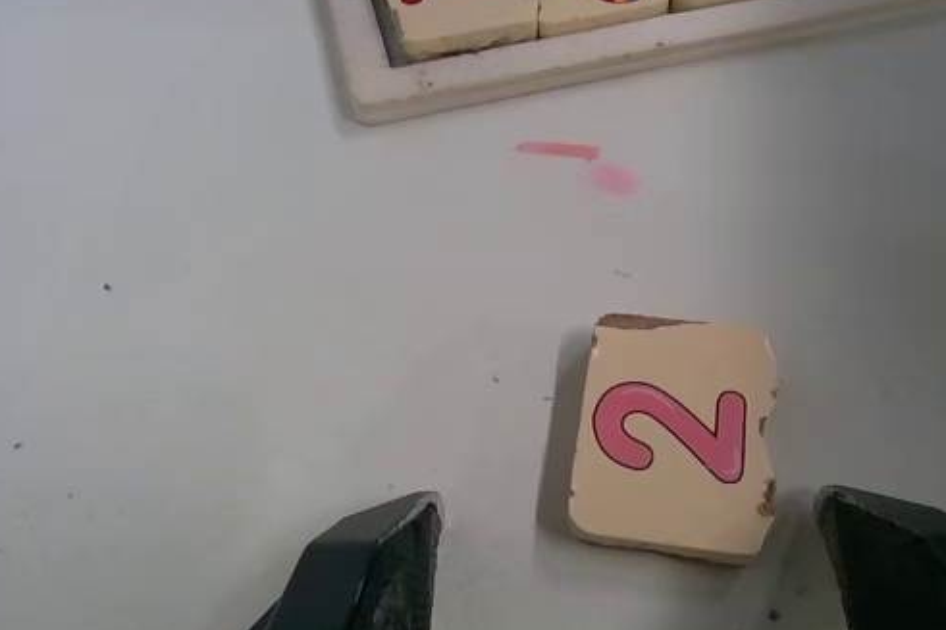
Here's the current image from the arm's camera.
In reality, the tile at 673,476 is 2.6 cm wide.
The nearer to the camera, of the puzzle board at 434,18 and the tile at 673,476, is the tile.
distance from the puzzle board at 434,18 to the tile at 673,476 is roughly 10.0 cm
